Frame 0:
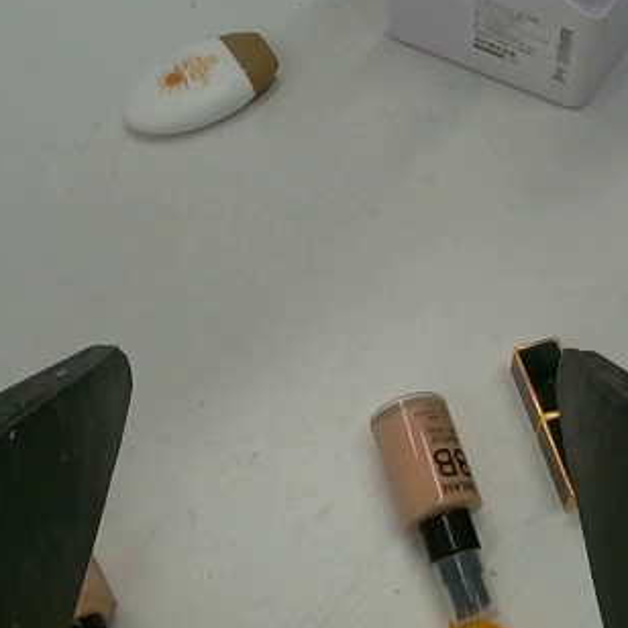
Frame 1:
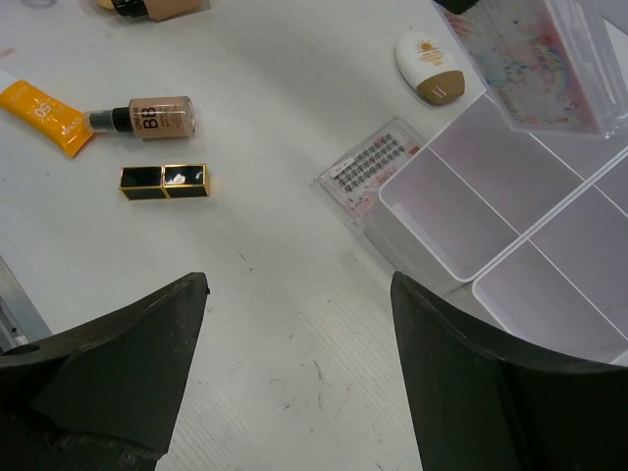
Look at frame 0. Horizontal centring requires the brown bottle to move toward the left.
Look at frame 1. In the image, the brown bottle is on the left.
